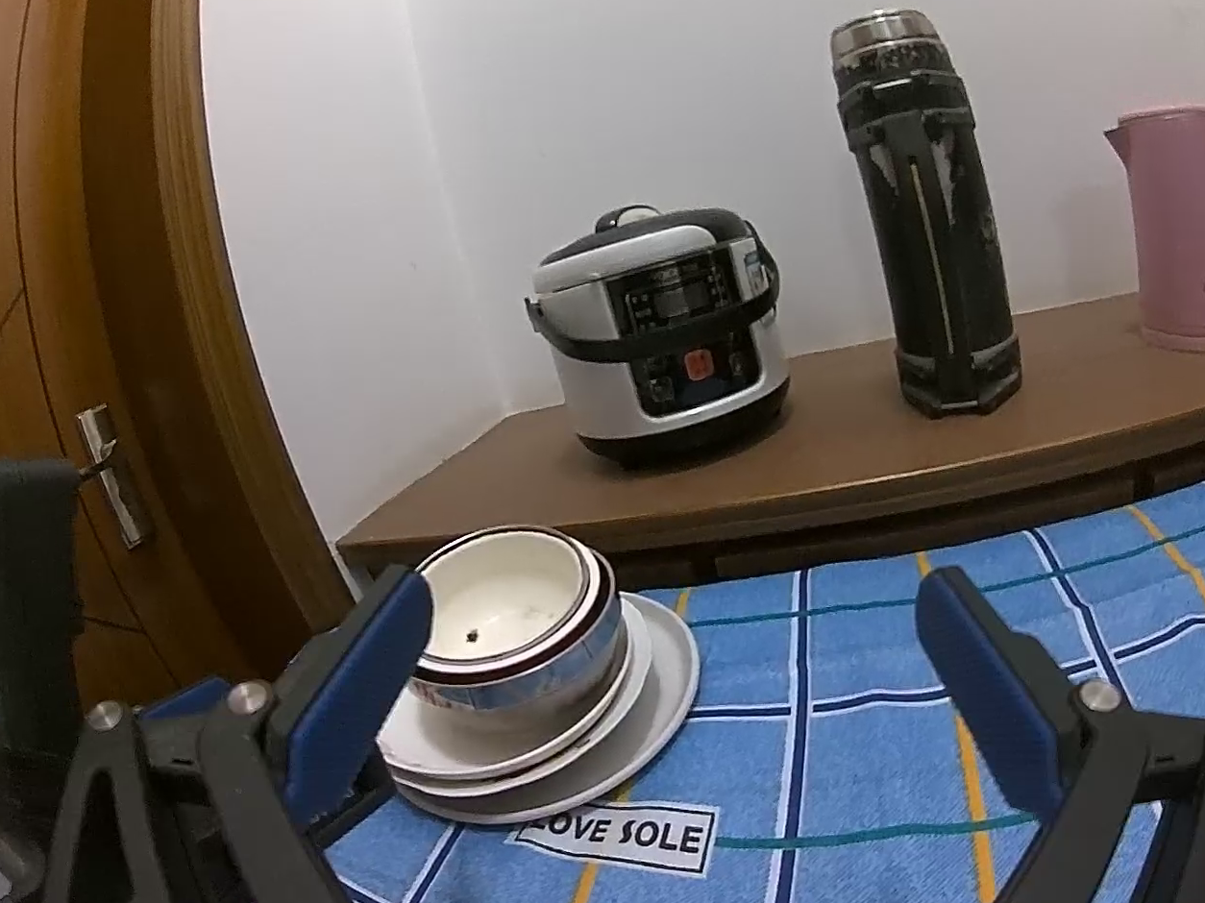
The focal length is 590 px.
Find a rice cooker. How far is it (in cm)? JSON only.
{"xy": [657, 313], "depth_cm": 45.8}
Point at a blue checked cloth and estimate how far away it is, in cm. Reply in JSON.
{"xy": [791, 755], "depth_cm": 23.3}
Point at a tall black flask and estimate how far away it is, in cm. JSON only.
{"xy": [903, 100], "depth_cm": 37.0}
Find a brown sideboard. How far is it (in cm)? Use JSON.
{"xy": [1111, 421], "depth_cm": 33.9}
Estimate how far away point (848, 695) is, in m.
0.259
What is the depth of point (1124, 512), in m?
0.305
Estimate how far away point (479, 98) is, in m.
0.756
